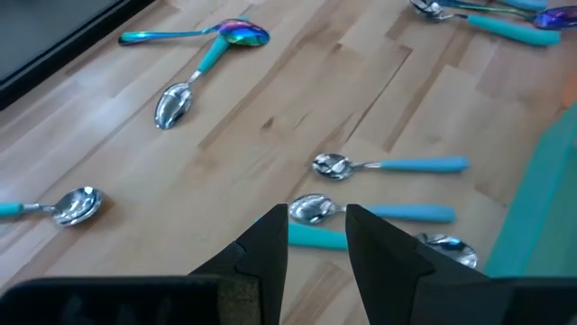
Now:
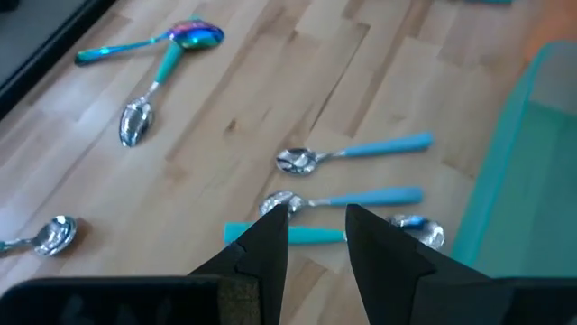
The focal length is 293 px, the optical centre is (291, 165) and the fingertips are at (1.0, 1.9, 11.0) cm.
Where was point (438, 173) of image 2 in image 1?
[471, 198]
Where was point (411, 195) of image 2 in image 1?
[443, 215]
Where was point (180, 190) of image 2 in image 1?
[210, 178]
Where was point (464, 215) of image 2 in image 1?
[496, 242]
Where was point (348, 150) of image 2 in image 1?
[384, 163]
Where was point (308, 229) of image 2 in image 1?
[336, 234]
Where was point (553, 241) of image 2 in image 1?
out of view
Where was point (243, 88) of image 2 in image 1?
[284, 89]
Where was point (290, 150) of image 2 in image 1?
[328, 155]
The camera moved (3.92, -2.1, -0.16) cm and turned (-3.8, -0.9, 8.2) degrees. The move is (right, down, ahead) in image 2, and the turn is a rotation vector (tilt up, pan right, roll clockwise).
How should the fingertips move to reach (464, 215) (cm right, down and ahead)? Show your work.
Same point in image 1: (496, 242)
Lens distortion: small
Corrected for the turn = (496, 242) rotated by (3.8, 0.9, -8.2) degrees = (508, 192)
Parallax in x = 508 - 464 = 44 px
Pixels from centre = 508 - 291 = 217 px
Depth = (focal length * move right - pixels from centre * move ahead) / parallax = (293 * 3.92 - 217 * (-0.16)) / 44 = (1148.56 - (-34.72)) / 44 = 1183.28 / 44 = 26.9 cm
Right of the camera ≈ 16.2 cm
Down from the camera ≈ 4.6 cm
From the fingertips = (right, down, depth) - fingertips = (16.2, 4.6, 26.9) - (1.0, 1.9, 11.0) = (15.2, 2.7, 15.9) cm
Would closing now pinch that exact spot? no
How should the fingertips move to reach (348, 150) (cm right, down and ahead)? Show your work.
Same point in image 1: (384, 163)
Lens distortion: small
Corrected for the turn = (384, 163) rotated by (3.8, 0.9, -8.2) degrees = (387, 130)
Parallax in x = 387 - 348 = 39 px
Pixels from centre = 387 - 291 = 96 px
Depth = (focal length * move right - pixels from centre * move ahead) / parallax = (293 * 3.92 - 96 * (-0.16)) / 39 = (1148.56 - (-15.36)) / 39 = 1163.92 / 39 = 29.8 cm
Right of the camera = (x - centre x) * depth / focal length = (348 - 291) * 29.8 / 293 = 5.8 cm
Down from the camera = (y - centre y) * depth / focal length = (150 - 165) * 29.8 / 293 = -1.5 cm
From the fingertips = (right, down, depth) - fingertips = (5.8, -1.5, 29.8) - (1.0, 1.9, 11.0) = (4.8, -3.4, 18.8) cm
Would closing now pinch that exact spot? no
